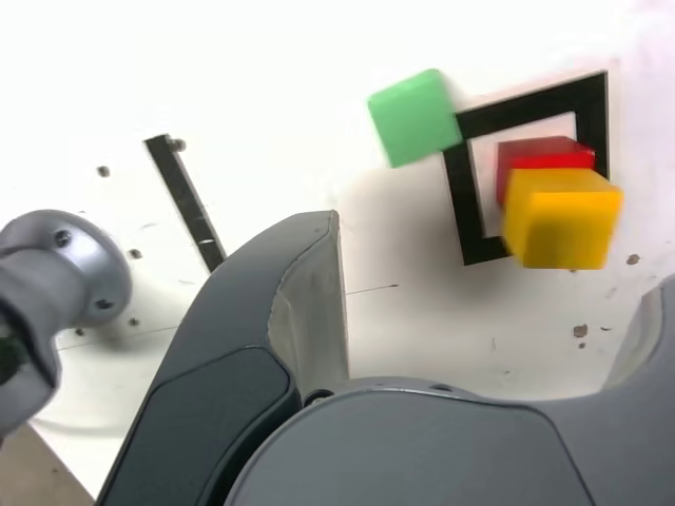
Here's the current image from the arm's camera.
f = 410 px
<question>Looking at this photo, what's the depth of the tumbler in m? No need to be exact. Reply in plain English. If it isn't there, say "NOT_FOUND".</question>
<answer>NOT_FOUND</answer>
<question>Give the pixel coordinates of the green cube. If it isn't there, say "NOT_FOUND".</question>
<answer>(413, 117)</answer>
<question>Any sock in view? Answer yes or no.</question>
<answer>no</answer>
